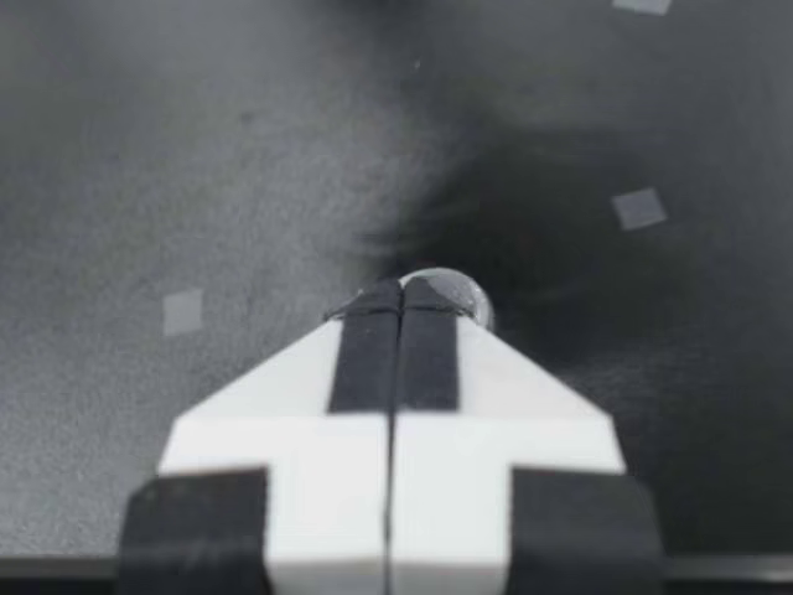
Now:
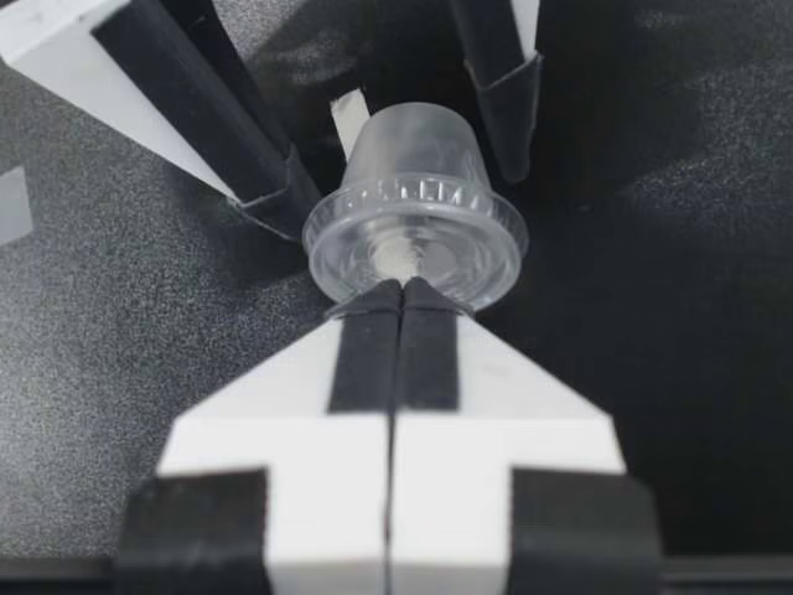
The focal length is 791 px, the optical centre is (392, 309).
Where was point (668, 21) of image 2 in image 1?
[586, 271]
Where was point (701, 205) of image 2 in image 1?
[592, 365]
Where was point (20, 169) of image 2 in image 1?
[199, 290]
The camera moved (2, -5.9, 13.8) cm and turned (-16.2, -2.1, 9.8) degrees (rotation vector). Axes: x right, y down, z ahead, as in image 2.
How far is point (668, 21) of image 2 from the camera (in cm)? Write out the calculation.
Same point in image 1: (586, 271)
Lens distortion: small
With the camera's turn undone = (586, 271) rotated by (16.2, 2.1, -9.8) degrees = (600, -2)
Disparity in x = 600 - 668 = -68 px
Pixels from centre = 600 - 392 = 208 px
Depth = (focal length * move right - pixels from centre * move ahead) / disparity = (791 * 2 - 208 * 13.8) / (-68) = (1582 - 2870.4) / (-68) = -1288.4 / (-68) = 18.9 cm
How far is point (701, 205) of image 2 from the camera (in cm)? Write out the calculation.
Same point in image 1: (592, 365)
Lens distortion: small
With the camera's turn undone = (592, 365) rotated by (16.2, 2.1, -9.8) degrees = (616, 100)
Disparity in y = 100 - 205 = -105 px
Pixels from centre = 100 - 309 = -209 px
Depth = (focal length * move down - pixels from centre * move ahead) / disparity = (791 * (-5.9) - (-209) * 13.8) / (-105) = (-4666.9 - (-2884.2)) / (-105) = -1782.7 / (-105) = 17.0 cm
